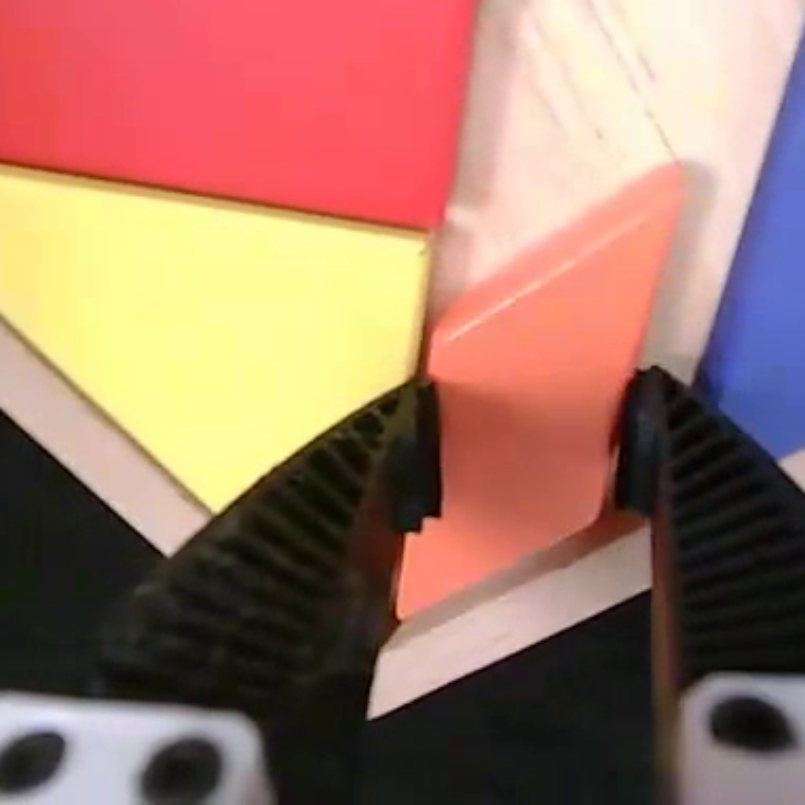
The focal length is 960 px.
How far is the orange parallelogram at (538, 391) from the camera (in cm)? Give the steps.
Physical size ≈ 2.5 cm
Endpoints: (427, 363), (615, 412)
Apparent size = √((615 - 427)² + (412 - 363)²) = 194 px
Depth = focal length × physical size / apparent size = 960 × 2.5 / 194 = 12.4 cm
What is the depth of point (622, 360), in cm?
11.8
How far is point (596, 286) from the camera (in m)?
0.112
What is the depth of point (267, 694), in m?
0.079
